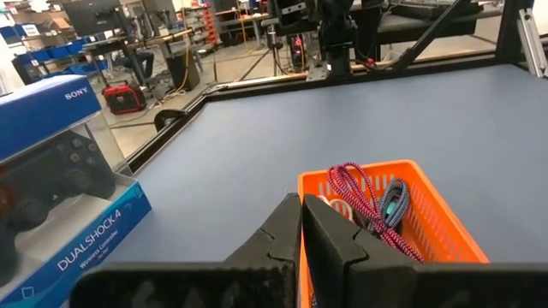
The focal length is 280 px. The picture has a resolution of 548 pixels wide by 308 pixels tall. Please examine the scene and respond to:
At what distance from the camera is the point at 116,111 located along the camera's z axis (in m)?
3.221

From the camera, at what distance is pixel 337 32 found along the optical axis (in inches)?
23.75

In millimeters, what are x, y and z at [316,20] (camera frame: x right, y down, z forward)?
(88, -300, 607)

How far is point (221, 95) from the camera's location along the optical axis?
67.0 centimetres

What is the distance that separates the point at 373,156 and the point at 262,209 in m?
0.159

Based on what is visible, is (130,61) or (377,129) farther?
(130,61)

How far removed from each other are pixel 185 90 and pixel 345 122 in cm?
329.1

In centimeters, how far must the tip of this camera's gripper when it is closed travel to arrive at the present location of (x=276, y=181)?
24.4

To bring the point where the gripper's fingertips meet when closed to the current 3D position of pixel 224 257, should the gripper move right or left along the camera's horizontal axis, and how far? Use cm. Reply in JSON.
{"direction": "left", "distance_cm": 6.0}

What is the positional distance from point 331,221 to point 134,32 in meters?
3.683

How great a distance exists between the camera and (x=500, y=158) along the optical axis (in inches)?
12.25

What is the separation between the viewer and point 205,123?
55.2cm

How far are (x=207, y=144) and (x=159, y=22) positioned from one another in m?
3.574

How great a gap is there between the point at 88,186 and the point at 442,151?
40.7 cm

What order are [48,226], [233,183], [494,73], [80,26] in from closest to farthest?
1. [48,226]
2. [233,183]
3. [494,73]
4. [80,26]

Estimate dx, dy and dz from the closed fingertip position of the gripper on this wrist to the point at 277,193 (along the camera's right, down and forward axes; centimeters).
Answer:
(-0.8, 2.5, 22.4)

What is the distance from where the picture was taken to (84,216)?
0.934 feet

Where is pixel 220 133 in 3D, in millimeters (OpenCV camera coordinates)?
(-101, -42, 500)

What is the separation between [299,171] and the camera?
362 millimetres

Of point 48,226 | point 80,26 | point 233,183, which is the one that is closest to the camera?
point 48,226

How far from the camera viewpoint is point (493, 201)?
26.4cm

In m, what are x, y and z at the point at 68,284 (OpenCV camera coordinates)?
(-0.196, 0.120, 0.258)

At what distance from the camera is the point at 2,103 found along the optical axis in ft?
0.691

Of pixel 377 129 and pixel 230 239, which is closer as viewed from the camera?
pixel 230 239

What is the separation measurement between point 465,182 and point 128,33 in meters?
3.550

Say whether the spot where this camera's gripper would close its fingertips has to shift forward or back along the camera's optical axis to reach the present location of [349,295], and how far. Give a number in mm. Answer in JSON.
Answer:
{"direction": "back", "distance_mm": 52}

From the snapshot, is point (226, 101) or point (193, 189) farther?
point (226, 101)
